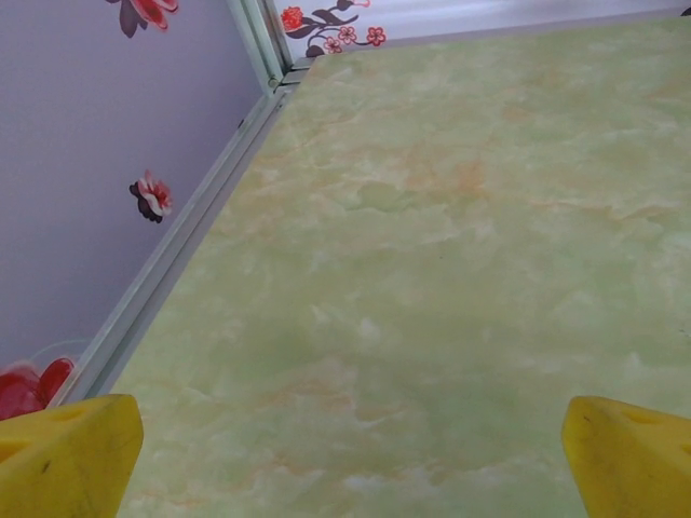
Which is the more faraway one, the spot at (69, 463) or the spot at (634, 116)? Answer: The spot at (634, 116), I'd say.
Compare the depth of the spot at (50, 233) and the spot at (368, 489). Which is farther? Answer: That would be the spot at (50, 233).
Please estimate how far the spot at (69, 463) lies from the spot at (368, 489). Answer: The distance is about 0.124 m.
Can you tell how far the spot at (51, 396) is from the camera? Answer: Around 0.287 m.
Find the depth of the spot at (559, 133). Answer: About 0.277 m from the camera.
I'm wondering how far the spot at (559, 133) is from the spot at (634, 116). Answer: About 0.047 m apart.
